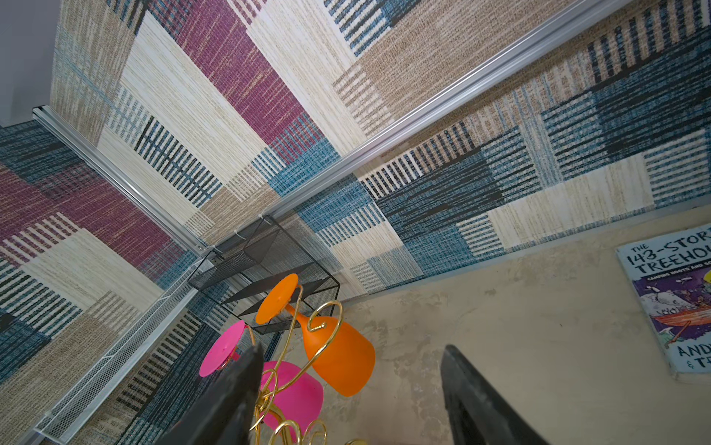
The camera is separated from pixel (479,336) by 48.7 cm.
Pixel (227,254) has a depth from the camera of 80.9 cm.
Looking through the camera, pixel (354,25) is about 41.7 cm away.
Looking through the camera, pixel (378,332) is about 65.6 cm away.
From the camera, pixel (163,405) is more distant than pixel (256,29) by 23.5 cm.
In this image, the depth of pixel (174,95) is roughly 56.0 cm.
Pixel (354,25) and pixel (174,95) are 42.9 cm apart.
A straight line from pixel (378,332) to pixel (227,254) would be 52.6 cm long.
